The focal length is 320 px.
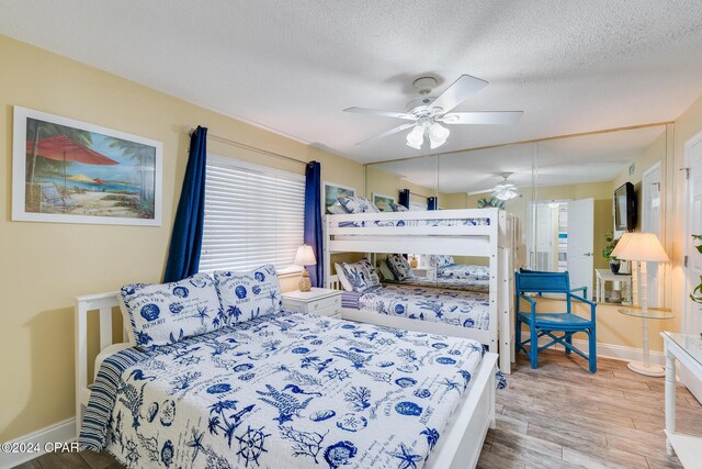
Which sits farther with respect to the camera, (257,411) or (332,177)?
(332,177)

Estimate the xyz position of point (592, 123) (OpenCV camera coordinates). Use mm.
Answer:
(2382, -1091, 3111)

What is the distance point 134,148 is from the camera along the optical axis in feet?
7.77

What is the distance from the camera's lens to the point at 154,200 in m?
2.49

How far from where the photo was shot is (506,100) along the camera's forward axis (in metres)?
2.59

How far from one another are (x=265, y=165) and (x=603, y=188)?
3.73 meters

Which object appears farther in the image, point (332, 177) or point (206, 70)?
point (332, 177)

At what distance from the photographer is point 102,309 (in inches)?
83.7

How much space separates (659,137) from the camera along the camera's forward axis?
315 centimetres

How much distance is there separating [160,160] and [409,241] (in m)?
2.44

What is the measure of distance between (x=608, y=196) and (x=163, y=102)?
448 cm

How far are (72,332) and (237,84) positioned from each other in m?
2.08

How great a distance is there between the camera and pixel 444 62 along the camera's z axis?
204 cm

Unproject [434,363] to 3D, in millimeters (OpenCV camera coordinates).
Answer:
(477, 730, 1798)

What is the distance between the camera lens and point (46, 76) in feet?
6.53

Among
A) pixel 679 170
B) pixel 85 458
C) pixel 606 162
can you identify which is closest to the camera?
pixel 85 458

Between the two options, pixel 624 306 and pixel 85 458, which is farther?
pixel 624 306

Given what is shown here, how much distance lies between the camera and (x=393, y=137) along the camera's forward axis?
3635 mm

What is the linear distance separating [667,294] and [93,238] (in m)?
5.01

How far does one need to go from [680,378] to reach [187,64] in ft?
15.6

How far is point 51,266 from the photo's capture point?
202cm

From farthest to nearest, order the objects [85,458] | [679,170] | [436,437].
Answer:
1. [679,170]
2. [85,458]
3. [436,437]

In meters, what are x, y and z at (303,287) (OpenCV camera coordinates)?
(-0.52, 0.57, 3.45)
